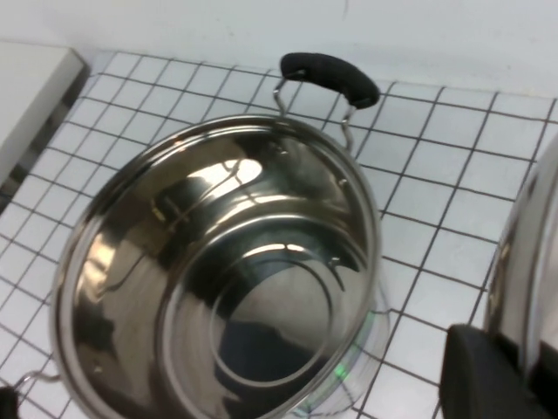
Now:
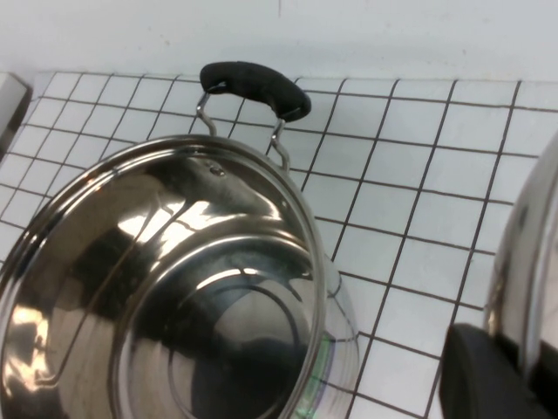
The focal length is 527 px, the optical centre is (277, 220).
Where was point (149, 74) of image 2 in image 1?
[207, 62]
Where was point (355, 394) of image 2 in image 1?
[382, 362]
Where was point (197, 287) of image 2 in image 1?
[243, 255]
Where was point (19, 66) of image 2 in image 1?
[80, 44]
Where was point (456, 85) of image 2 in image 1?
[497, 97]
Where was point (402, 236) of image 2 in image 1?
[436, 227]
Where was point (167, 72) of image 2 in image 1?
[225, 62]
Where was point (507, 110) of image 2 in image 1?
[542, 123]
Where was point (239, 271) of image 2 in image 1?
[283, 247]
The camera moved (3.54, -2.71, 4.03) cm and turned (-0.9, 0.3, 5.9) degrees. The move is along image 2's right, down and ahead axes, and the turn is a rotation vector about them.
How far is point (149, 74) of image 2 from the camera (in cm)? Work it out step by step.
Same point in image 1: (207, 62)
Lens distortion: small
Without the rotation = (207, 62) rotated by (0.9, -0.3, -5.9) degrees = (187, 61)
Shift in x = 187 - 149 = 38 px
Pixels from centre = 187 - 277 = -90 px
Depth = (focal length · move right - pixels from centre · move ahead) / shift = (527 · 3.54 - (-90) · 4.03) / 38 = (1865.58 - (-362.7)) / 38 = 2228.28 / 38 = 58.6 cm
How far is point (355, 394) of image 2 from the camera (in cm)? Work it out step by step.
Same point in image 1: (382, 362)
Lens distortion: small
Without the rotation = (382, 362) rotated by (0.9, -0.3, -5.9) degrees = (392, 342)
Shift in y = 342 - 394 = -52 px
Pixels from centre = 342 - 220 = 122 px
Depth = (focal length · move down - pixels from centre · move ahead) / shift = (527 · (-2.71) - 122 · 4.03) / (-52) = (-1428.17 - 491.66) / (-52) = -1919.83 / (-52) = 36.9 cm
